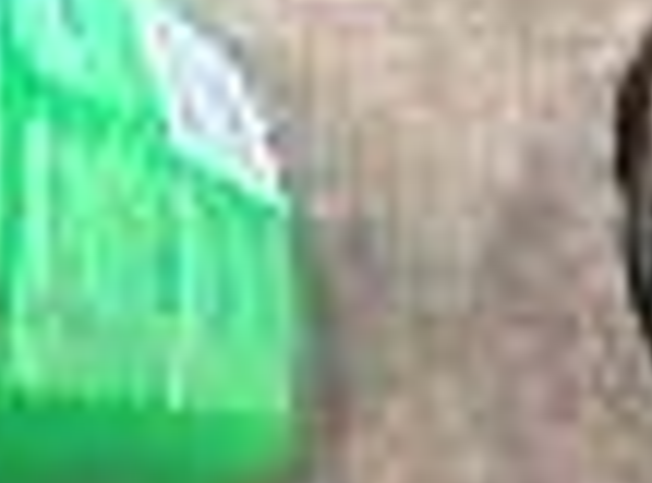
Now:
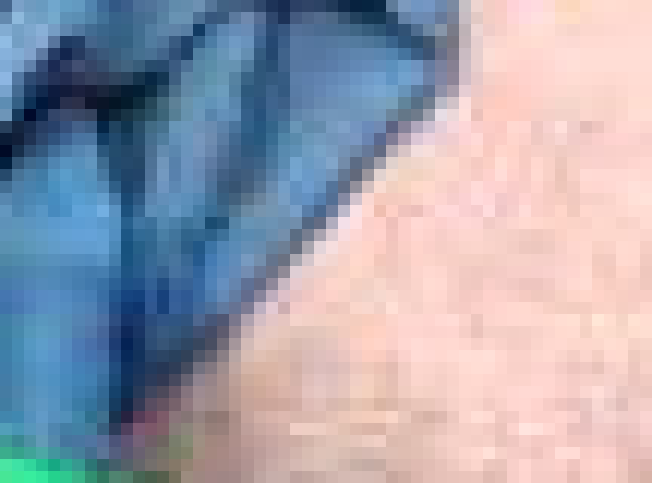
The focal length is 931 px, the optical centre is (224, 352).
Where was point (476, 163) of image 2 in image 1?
out of view
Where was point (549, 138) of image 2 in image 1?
out of view
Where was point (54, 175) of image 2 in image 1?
out of view
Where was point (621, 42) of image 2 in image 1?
out of view
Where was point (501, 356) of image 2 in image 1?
out of view
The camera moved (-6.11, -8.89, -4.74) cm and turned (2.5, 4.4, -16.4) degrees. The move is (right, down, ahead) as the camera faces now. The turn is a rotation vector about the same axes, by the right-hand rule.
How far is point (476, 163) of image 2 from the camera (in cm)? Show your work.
Same point in image 1: out of view, so can't triangulate
Depth ≈ 23.9 cm
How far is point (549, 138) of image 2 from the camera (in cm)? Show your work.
Same point in image 1: out of view, so can't triangulate
Depth ≈ 23.4 cm
